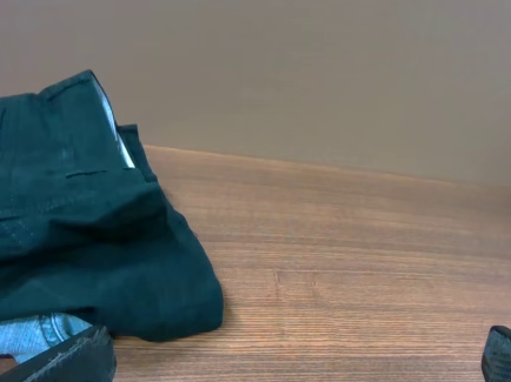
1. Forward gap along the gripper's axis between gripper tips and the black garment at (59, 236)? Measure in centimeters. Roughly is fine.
14 cm
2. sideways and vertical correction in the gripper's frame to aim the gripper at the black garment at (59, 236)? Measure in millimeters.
158 mm left, then 53 mm down
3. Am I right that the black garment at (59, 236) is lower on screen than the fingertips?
no
